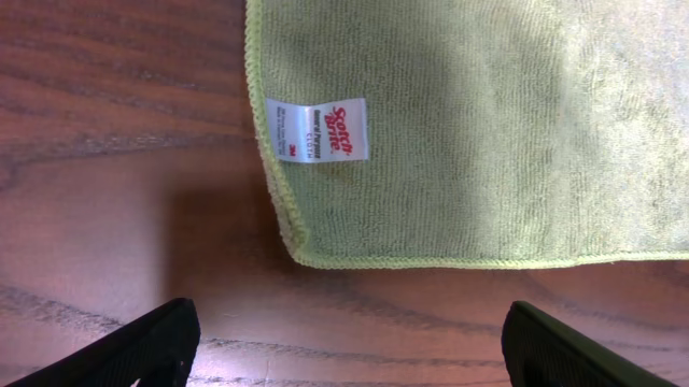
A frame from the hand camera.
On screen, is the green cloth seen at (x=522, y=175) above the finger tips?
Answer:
yes
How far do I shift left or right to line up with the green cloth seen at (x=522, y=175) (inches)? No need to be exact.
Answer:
right 3
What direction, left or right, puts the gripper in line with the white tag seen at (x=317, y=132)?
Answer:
left
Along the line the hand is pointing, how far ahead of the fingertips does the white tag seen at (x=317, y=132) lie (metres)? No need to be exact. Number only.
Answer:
0.05
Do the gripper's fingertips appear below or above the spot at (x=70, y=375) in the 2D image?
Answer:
above
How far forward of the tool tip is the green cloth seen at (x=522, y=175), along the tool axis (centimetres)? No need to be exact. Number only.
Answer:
7
